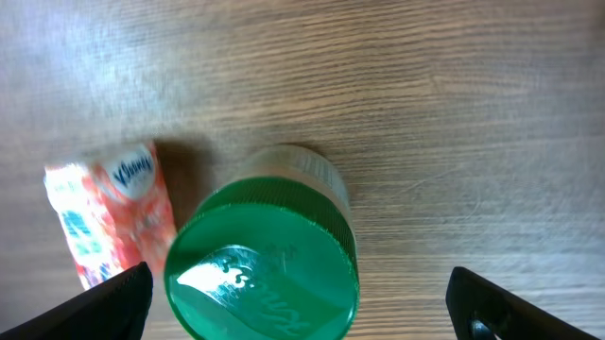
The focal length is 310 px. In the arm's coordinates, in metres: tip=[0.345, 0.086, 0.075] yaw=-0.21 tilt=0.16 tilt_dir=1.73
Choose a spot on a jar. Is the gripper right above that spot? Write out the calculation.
Jar: pixel (263, 255)
Spot straight below the gripper: (298, 280)
Offset right in the picture: about -0.011 m
Offset up in the picture: about 0.008 m
Picture right, in the arm's axes = (cos(yaw), sin(yaw)) = (cos(-0.21), sin(-0.21)) = (0.978, -0.208)
Picture up, in the arm's axes = (-sin(yaw), cos(yaw)) = (0.208, 0.978)
Move = offset right * picture right + offset up * picture up = -0.011 * (0.978, -0.208) + 0.008 * (0.208, 0.978) = (-0.009, 0.010) m
New position = tip + move = (0.345, 0.086) + (-0.009, 0.010) = (0.336, 0.096) m
Distance to move = sqrt((-0.009)^2 + 0.010^2) = 0.013 m
Lined up (within 0.02 m)? 0.013 < 0.02, so yes
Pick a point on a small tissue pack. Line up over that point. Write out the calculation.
Small tissue pack: pixel (108, 222)
Spot straight below the gripper: (298, 280)
Offset right in the picture: about -0.088 m
Offset up in the picture: about -0.001 m
Picture right, in the arm's axes = (cos(yaw), sin(yaw)) = (cos(-0.21), sin(-0.21)) = (0.978, -0.208)
Picture up, in the arm's axes = (-sin(yaw), cos(yaw)) = (0.208, 0.978)
Move = offset right * picture right + offset up * picture up = -0.088 * (0.978, -0.208) + (-0.001) * (0.208, 0.978) = (-0.086, 0.017) m
New position = tip + move = (0.345, 0.086) + (-0.086, 0.017) = (0.259, 0.103) m
Distance to move = sqrt((-0.086)^2 + 0.017^2) = 0.088 m
Lined up before the move (within 0.02 m)? 0.088 >= 0.02, so no
